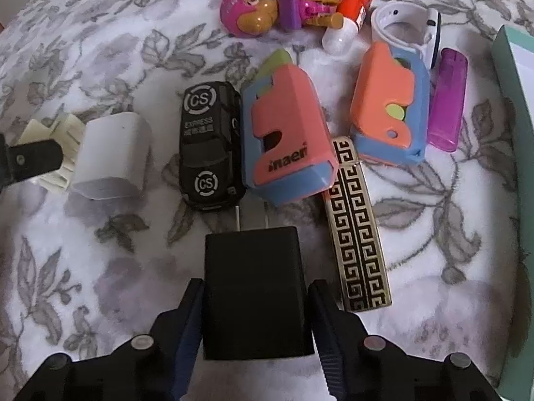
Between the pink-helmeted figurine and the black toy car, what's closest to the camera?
the black toy car
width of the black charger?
3.7 centimeters
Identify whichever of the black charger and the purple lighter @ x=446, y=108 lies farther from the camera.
the purple lighter
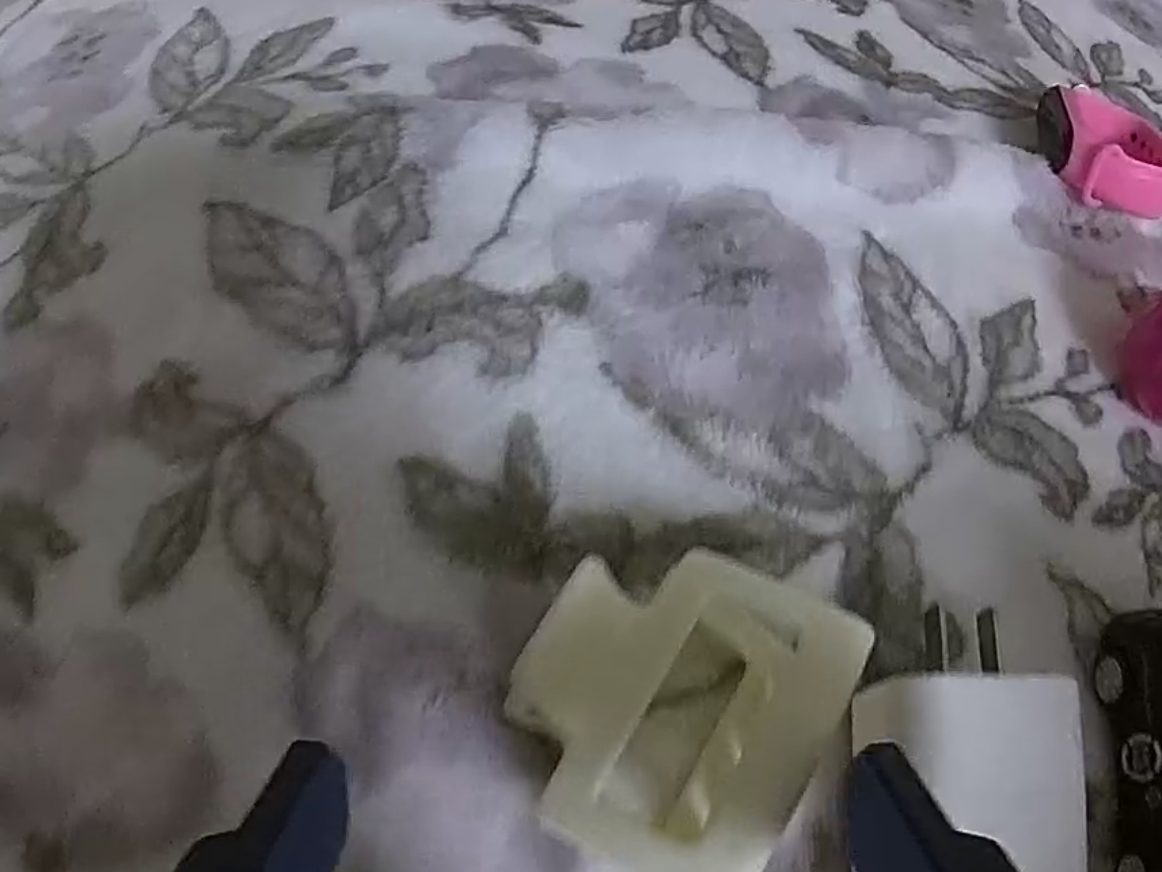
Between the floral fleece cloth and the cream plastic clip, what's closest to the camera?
the cream plastic clip
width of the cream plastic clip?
4.6 centimeters
